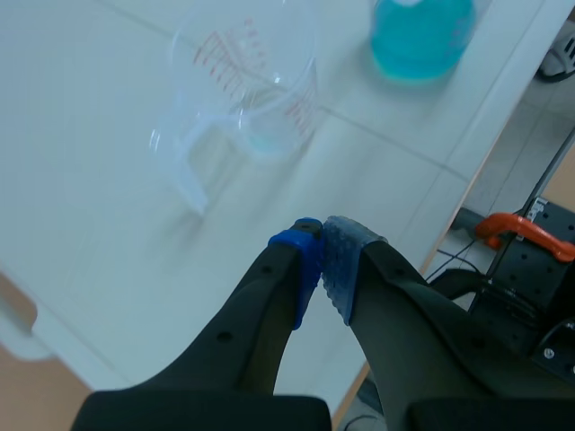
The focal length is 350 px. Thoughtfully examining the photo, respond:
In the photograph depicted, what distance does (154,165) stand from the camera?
295 millimetres

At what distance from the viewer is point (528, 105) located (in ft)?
3.552

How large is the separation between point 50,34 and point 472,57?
400mm

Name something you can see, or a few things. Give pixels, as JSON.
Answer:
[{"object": "clear beaker", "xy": [252, 94]}]

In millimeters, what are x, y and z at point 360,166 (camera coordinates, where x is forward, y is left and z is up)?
(266, -53, 42)

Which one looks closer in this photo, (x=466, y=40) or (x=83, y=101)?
(x=466, y=40)

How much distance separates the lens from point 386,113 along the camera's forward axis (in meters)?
0.275

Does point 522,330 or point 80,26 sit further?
point 522,330

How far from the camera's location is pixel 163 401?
4.6 centimetres

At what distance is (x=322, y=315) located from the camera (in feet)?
0.785

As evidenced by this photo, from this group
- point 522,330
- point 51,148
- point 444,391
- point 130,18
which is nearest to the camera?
point 444,391

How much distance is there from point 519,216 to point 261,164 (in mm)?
330

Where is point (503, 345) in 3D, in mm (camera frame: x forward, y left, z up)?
(67, -41, -23)

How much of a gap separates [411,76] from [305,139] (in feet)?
0.317

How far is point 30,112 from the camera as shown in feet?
1.090

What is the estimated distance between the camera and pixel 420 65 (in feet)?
0.870

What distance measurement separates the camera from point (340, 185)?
26.5cm

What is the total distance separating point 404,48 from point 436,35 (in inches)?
0.89
